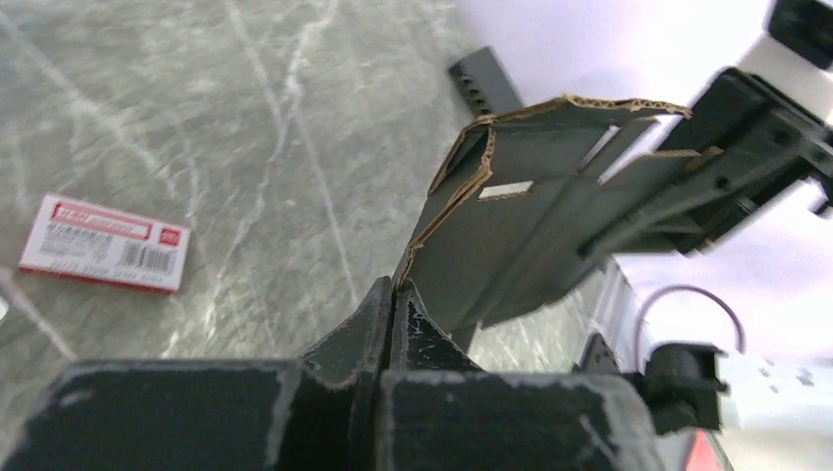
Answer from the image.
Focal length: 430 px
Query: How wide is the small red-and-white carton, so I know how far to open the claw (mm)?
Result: 40 mm
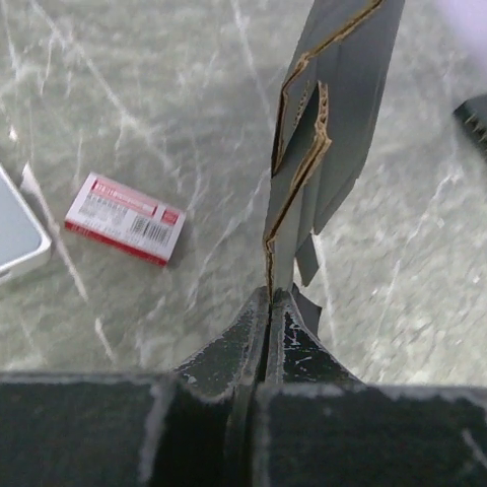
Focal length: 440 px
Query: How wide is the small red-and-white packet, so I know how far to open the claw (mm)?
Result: 42 mm
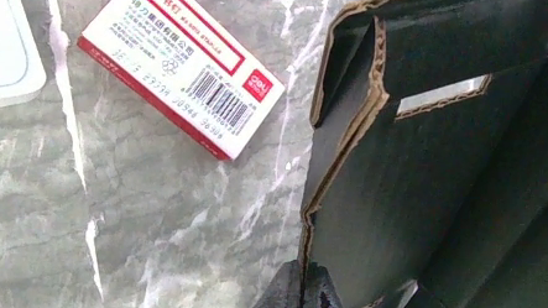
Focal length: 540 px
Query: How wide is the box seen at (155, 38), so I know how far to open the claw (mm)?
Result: 39 mm
